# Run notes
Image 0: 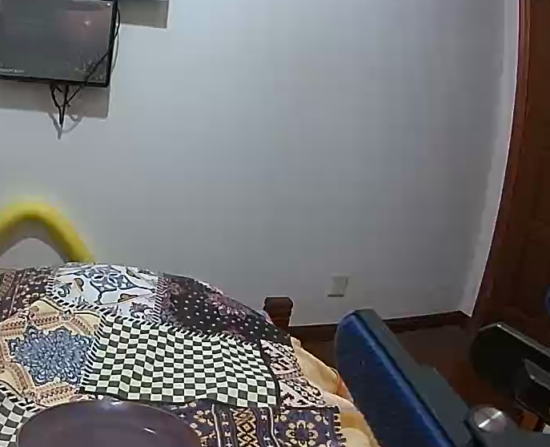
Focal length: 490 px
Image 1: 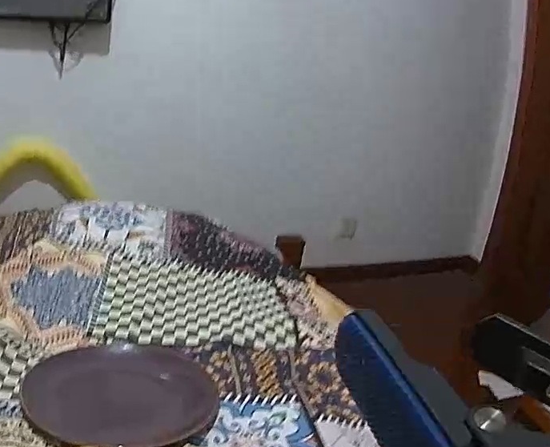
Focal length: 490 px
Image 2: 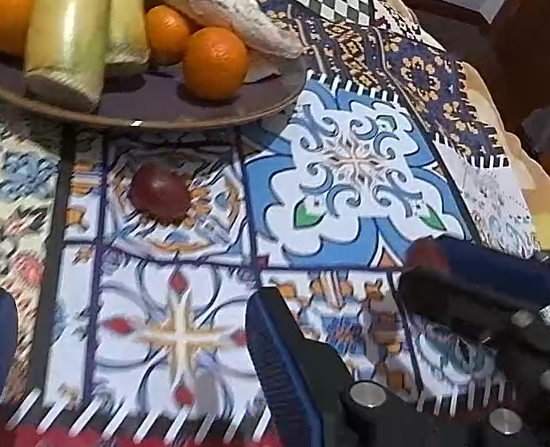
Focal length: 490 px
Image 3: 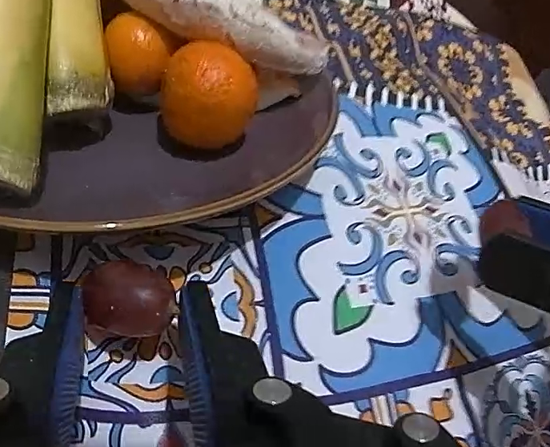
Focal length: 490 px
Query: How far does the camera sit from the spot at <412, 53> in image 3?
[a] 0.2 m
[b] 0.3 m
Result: b
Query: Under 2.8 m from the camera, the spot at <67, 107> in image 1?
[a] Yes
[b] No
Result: a
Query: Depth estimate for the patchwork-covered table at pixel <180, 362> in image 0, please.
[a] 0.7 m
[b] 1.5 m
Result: a
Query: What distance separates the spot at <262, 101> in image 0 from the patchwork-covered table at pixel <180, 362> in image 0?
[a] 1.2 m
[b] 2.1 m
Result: a
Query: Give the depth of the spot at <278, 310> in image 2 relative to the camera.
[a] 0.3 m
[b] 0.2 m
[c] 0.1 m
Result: c
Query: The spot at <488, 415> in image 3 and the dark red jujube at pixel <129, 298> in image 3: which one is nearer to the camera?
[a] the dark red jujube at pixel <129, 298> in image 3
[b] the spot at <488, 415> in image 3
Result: a
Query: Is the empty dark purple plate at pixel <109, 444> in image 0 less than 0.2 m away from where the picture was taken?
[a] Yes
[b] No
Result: b
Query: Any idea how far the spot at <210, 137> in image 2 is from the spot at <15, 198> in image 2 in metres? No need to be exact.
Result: 0.1 m
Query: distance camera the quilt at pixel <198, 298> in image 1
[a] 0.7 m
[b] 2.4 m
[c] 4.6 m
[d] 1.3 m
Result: a
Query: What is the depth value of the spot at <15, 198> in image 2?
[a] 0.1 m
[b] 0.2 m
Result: b
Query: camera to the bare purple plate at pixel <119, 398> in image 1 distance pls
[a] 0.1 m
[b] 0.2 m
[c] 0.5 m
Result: c
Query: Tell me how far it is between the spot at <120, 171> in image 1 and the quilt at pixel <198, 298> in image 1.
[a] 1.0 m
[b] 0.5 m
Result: a
